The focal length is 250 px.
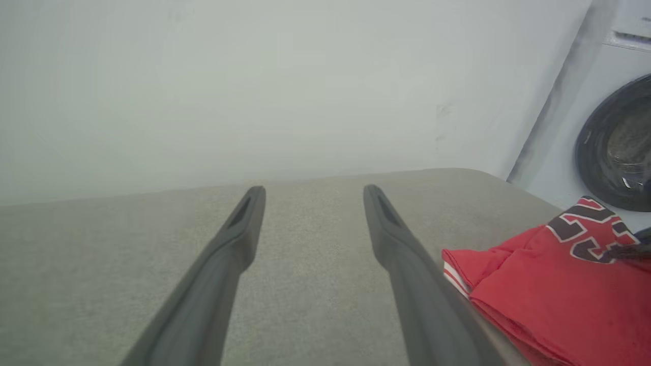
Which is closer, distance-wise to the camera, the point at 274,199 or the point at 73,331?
the point at 73,331

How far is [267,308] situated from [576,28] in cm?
130.7

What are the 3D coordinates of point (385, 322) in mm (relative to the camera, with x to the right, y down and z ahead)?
(53, 133, 219)

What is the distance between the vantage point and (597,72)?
749 millimetres

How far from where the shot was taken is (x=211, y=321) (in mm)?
59

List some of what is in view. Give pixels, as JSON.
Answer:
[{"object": "garment", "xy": [549, 290]}, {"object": "dark round door", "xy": [615, 147]}]

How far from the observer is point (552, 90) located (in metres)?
0.941

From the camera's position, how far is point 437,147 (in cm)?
83.7

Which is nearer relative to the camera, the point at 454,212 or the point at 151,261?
the point at 151,261

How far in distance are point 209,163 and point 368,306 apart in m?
0.488

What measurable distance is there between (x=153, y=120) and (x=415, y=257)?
585 millimetres

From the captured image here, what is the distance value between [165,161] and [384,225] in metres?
0.593

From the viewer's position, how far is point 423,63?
675mm

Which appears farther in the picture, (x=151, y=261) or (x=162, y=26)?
(x=162, y=26)

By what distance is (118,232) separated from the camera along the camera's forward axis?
0.275 metres

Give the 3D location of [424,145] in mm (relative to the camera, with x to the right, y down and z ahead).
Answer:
(321, -91, 810)

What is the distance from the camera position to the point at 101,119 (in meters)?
0.466

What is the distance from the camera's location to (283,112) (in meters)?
0.589
